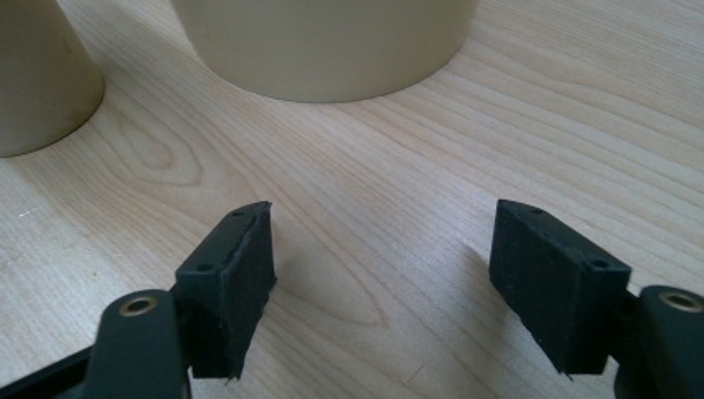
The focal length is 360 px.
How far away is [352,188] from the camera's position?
0.396ft

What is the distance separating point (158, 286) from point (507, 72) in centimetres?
15.0

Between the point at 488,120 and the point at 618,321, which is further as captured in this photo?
the point at 488,120

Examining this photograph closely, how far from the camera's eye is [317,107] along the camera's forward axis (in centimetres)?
13.9

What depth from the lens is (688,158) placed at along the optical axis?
12.6cm

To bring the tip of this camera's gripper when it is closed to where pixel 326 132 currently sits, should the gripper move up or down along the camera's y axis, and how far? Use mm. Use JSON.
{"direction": "up", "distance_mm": 31}

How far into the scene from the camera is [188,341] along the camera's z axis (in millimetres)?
60

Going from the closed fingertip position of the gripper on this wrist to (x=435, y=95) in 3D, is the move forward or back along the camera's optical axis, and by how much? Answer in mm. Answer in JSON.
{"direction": "forward", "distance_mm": 29}

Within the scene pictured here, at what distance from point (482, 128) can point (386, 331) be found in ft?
0.267

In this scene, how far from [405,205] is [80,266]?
0.330 ft

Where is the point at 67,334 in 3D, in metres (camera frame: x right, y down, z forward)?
(-0.077, 0.037, 0.097)

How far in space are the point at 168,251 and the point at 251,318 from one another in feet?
0.170

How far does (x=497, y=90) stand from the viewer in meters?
0.143

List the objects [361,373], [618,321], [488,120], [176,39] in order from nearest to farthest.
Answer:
[618,321] → [361,373] → [488,120] → [176,39]

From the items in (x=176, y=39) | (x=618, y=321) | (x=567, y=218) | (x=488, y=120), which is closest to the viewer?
(x=618, y=321)

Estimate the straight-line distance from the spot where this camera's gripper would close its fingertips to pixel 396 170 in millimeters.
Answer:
21

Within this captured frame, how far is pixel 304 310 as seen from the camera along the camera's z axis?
101 millimetres

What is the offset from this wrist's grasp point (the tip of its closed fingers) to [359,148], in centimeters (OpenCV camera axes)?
(-0.6, -2.4, 1.6)

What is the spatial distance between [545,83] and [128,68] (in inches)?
6.80

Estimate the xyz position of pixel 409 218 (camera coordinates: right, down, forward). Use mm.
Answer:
(18, 6, 115)

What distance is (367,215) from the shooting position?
0.379 ft

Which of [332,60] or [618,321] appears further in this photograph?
[332,60]

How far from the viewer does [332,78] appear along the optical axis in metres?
0.130

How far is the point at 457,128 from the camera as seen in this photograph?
13.3 centimetres

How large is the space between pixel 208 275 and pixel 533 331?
6.5 cm

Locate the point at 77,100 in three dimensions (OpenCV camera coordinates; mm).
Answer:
(-101, -36, 131)

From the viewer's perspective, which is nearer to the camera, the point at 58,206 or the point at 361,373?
the point at 361,373
